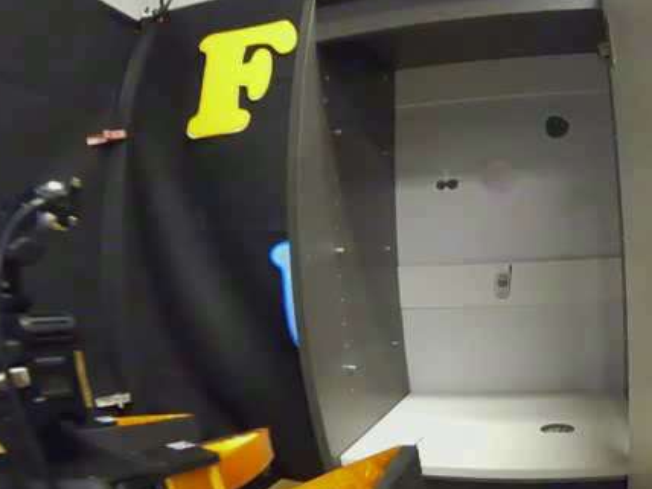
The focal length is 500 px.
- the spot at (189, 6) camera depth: 101 cm
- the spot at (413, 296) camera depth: 76 cm
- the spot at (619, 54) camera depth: 32 cm
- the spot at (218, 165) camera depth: 98 cm
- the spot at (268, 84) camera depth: 95 cm
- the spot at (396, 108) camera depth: 77 cm
